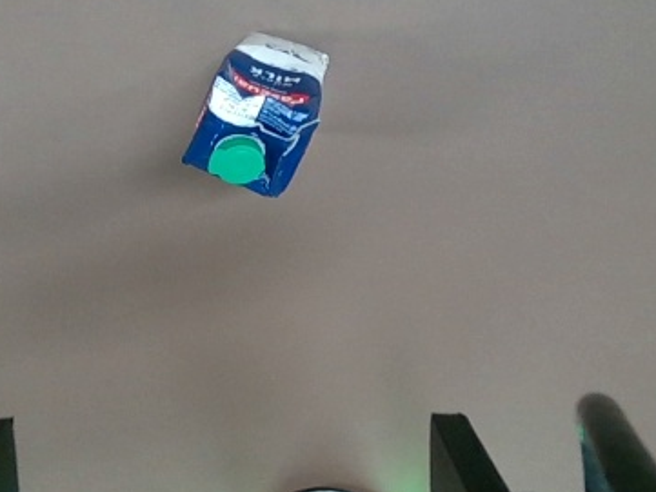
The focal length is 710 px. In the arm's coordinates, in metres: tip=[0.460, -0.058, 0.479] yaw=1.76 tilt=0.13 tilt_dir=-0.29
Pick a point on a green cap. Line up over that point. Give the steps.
Green cap: pixel (235, 160)
Going straight down, the gripper lands at: (275, 157)
Error right in the picture ≈ -0.025 m
Error up in the picture ≈ 0.000 m
Picture right, in the arm's axes = (cos(yaw), sin(yaw)) = (cos(1.76), sin(1.76)) = (-0.188, 0.982)
Picture up, in the arm's axes = (-sin(yaw), cos(yaw)) = (-0.982, -0.188)
Move = error right · picture right + error up · picture up = -0.025 · (-0.188, 0.982) + 0.000 · (-0.982, -0.188) = (0.005, -0.025) m
Goal = tip + move = (0.460, -0.058) + (0.005, -0.025) = (0.465, -0.083) m
Distance to move = √(0.005² + (-0.025)²) = 0.025 m
Lined up to begin with (within 0.02 m)? 0.025 ≥ 0.02, so no
